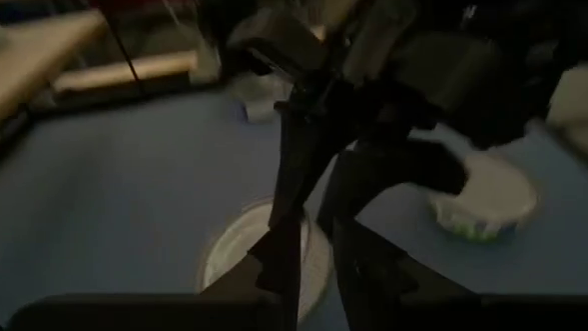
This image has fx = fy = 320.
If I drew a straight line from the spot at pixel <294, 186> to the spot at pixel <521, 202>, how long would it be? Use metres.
0.20 m
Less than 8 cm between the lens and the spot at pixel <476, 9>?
no
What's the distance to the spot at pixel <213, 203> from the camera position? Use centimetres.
35 cm
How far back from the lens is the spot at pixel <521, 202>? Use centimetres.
26 cm
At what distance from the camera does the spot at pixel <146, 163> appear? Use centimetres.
42 cm
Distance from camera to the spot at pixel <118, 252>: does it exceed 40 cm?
no
